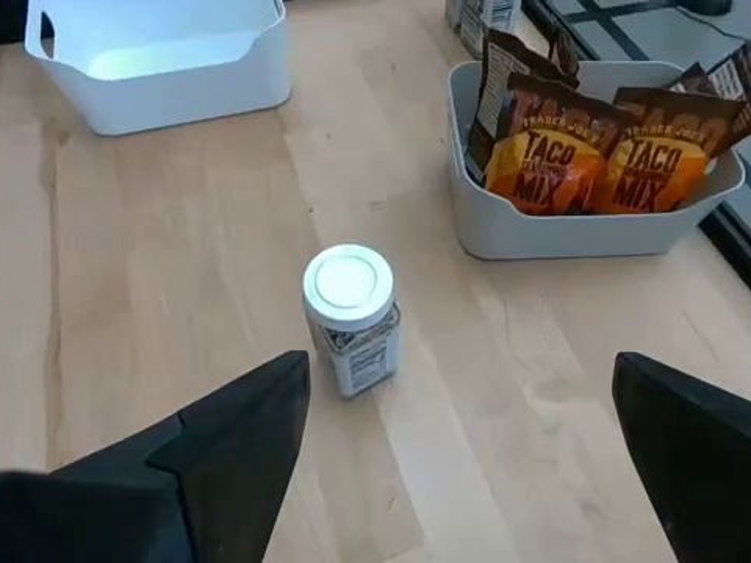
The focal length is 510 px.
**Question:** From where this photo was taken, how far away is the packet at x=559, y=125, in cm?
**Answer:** Measured from the camera, the packet at x=559, y=125 is 32.7 cm away.

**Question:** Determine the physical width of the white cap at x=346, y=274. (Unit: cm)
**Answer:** Edge to edge, the white cap at x=346, y=274 spans 4.4 cm.

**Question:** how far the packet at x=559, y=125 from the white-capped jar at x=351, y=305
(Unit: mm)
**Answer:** The packet at x=559, y=125 and the white-capped jar at x=351, y=305 sit about 187 mm from each other.

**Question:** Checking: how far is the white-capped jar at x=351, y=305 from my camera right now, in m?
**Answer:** The z-distance from the camera to the white-capped jar at x=351, y=305 is 0.244 m.

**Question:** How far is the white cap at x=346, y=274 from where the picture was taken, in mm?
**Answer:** The distance from the camera to the white cap at x=346, y=274 is 252 mm.

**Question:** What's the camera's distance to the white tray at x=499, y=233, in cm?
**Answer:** The estimated depth of the white tray at x=499, y=233 from the camera is 35.3 cm.

